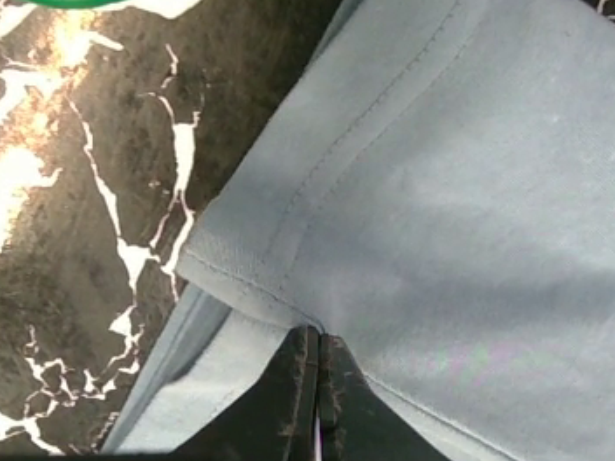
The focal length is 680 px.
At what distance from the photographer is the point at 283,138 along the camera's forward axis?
0.163 m

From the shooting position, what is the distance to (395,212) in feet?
0.555

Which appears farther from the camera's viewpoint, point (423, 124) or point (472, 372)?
point (472, 372)

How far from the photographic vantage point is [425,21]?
15.4 centimetres

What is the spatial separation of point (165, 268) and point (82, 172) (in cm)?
3.1

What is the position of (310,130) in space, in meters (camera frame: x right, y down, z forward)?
(0.001, -0.023, 0.162)

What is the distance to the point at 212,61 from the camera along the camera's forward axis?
159 millimetres

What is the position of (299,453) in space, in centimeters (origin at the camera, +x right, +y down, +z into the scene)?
(-0.1, 2.8, 8.3)

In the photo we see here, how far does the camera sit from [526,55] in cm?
15.6

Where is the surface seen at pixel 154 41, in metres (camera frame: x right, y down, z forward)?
(-0.034, -0.042, 0.156)

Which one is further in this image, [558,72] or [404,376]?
[404,376]

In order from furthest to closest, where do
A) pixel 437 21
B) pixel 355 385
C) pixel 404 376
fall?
pixel 404 376, pixel 437 21, pixel 355 385

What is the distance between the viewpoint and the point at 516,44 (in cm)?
15.5

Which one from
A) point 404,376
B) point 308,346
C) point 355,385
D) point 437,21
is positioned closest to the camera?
point 355,385

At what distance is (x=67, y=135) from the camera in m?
0.163

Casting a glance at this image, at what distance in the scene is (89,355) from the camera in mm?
186

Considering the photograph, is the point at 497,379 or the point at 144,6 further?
the point at 497,379

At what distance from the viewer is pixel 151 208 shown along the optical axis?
0.562 feet

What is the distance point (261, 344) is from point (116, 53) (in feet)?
0.265

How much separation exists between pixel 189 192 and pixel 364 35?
5.6 centimetres

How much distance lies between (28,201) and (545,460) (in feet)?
0.529

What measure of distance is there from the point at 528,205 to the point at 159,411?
0.115 meters

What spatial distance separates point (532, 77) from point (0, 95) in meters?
0.122
